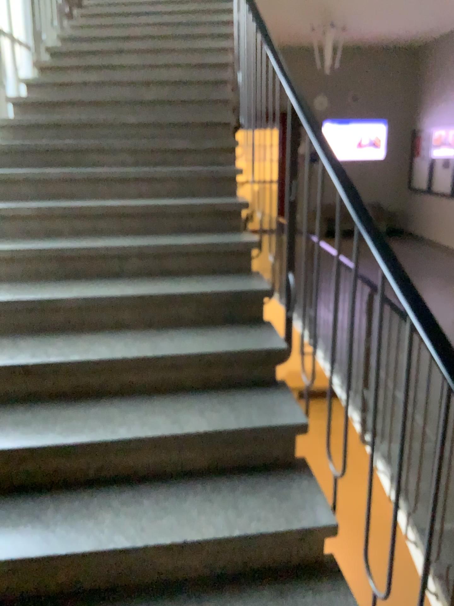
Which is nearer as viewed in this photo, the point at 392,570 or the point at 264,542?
the point at 392,570

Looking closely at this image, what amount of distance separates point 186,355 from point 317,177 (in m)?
0.80

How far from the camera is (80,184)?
2.92m

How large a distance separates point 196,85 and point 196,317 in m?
2.39

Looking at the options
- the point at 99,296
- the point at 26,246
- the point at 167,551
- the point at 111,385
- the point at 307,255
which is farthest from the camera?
the point at 26,246

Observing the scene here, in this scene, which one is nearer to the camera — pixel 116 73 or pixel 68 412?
pixel 68 412

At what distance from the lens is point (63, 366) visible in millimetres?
1902

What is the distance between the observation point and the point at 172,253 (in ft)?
8.03

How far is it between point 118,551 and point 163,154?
2.41 meters

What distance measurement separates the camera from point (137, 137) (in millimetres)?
3363

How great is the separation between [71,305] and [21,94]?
227cm

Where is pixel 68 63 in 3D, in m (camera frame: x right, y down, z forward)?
(-1.27, -1.87, 4.14)

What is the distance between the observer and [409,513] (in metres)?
1.57

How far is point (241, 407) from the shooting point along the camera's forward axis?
72.8 inches

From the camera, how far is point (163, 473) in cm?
174

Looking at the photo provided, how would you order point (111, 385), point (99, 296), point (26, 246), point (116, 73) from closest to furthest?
point (111, 385), point (99, 296), point (26, 246), point (116, 73)

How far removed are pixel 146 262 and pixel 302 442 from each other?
1.13 meters

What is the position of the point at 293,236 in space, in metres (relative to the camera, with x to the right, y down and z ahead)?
(0.24, -0.21, 1.85)

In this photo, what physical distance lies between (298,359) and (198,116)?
2317 millimetres

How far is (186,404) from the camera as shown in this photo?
1.87 m

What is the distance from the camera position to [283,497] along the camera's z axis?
1.60 metres

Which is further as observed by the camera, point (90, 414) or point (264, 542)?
point (90, 414)

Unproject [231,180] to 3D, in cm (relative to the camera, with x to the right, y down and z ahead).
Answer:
(3, -69, 306)
